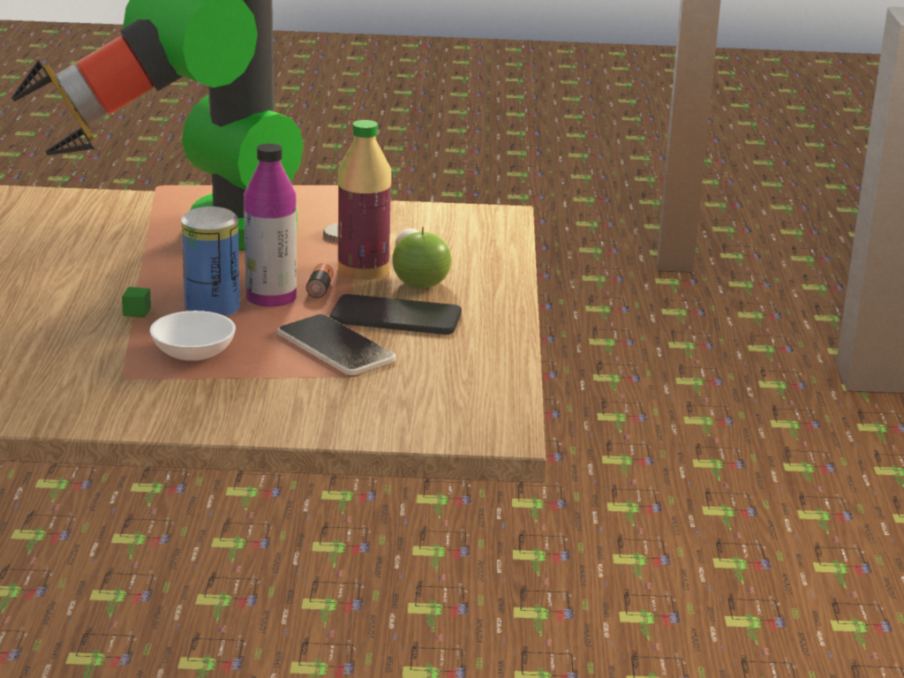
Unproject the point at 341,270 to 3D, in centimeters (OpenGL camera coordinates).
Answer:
(-14.0, 8.7, -218.5)

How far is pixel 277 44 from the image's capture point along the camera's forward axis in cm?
646.0

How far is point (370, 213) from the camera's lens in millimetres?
2136

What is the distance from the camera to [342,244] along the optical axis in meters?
2.168

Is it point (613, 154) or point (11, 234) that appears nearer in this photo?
point (11, 234)

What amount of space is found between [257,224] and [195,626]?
49.46 inches

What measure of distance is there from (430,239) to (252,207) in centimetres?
22.9

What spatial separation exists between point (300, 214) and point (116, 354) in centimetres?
47.8

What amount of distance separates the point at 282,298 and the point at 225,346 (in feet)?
0.536

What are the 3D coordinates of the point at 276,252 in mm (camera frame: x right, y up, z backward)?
(-210, 104, -2062)

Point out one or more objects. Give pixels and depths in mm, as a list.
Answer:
- bottle (270,231): 2049 mm
- phone (336,344): 1984 mm

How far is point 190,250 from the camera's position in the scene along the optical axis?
201.6cm

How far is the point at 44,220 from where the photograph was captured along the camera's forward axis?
91.29 inches

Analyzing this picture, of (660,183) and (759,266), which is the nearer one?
(759,266)

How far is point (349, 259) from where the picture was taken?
2.167m

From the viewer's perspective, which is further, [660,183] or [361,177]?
[660,183]

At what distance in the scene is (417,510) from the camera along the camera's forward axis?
11.420 ft

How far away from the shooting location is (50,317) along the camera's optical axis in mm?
2045
